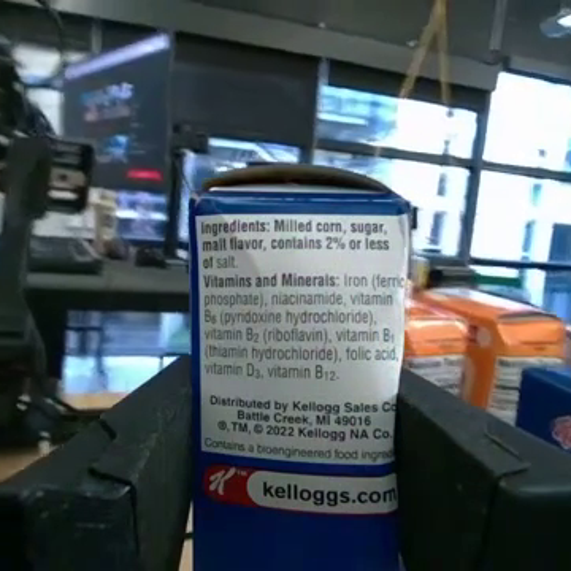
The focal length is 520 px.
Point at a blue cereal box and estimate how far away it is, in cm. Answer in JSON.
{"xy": [298, 245], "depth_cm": 8.5}
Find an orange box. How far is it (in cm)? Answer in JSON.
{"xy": [514, 332], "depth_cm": 23.9}
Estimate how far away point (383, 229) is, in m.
0.085
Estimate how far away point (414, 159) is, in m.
3.975
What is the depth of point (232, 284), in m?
0.087
